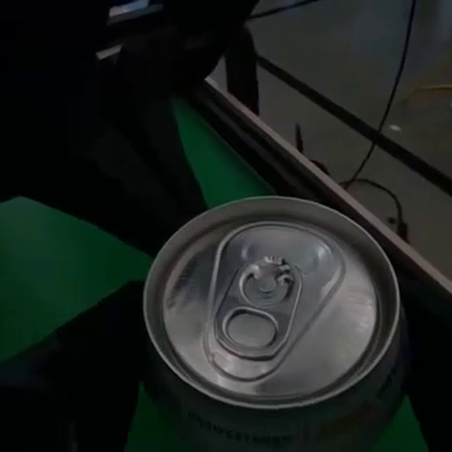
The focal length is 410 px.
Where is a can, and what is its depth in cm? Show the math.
Position in the image: (273, 315)
Endpoints: (146, 325), (400, 322)
Apparent size = √((400 - 146)² + (325 - 322)²) = 254 px
True size ≈ 5.2 cm
Depth = focal length × true size / apparent size = 410 × 5.2 / 254 = 8.4 cm
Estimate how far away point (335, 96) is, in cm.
202.4
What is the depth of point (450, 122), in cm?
177.0
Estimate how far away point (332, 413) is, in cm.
7.7
